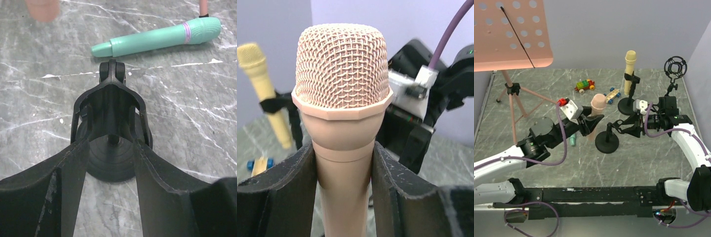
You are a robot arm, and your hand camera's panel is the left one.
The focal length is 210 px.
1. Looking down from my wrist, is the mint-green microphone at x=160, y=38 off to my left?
no
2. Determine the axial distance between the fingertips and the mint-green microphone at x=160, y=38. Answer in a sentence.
The remaining forward travel before the fingers are even with the mint-green microphone at x=160, y=38 is 26.2cm.
